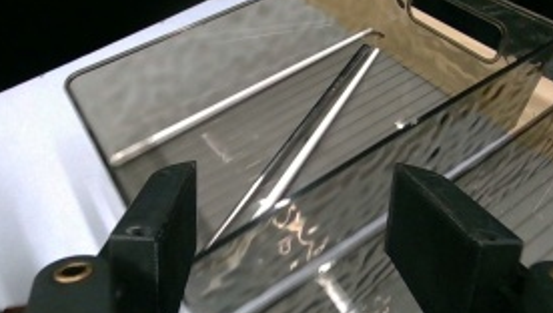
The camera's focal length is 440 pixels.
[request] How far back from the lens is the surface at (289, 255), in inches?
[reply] 9.1 inches
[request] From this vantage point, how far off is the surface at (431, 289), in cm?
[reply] 8.8 centimeters
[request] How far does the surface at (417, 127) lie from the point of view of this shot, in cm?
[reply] 22.0 centimeters
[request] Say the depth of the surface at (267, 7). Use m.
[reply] 0.318 meters
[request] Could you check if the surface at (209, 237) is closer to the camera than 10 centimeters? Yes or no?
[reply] no
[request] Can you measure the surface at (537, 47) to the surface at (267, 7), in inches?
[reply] 7.0 inches
